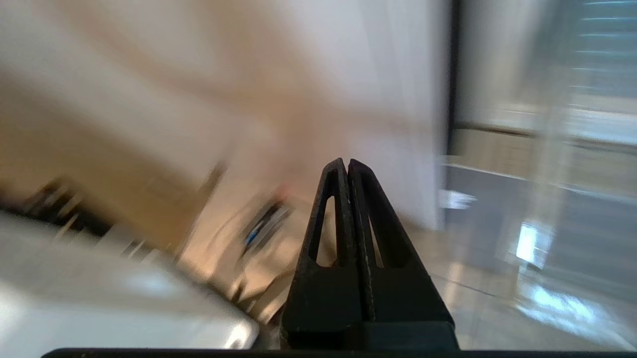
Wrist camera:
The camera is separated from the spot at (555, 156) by 409 mm.
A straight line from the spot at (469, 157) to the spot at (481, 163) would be 18 mm long.
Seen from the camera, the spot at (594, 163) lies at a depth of 392 mm.
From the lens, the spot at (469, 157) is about 443 mm away.
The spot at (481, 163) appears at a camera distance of 436 mm.
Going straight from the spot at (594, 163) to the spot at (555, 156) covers 41 mm.
